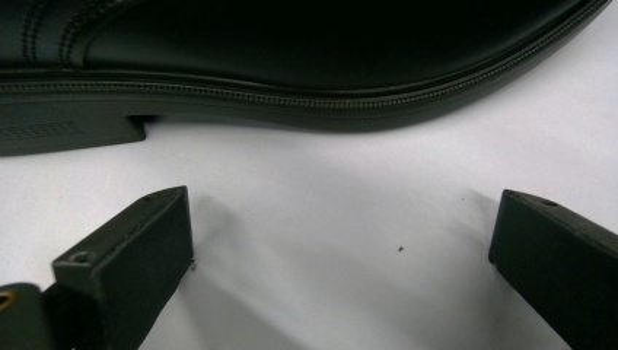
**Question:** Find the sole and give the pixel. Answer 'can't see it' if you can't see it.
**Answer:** (x=292, y=99)

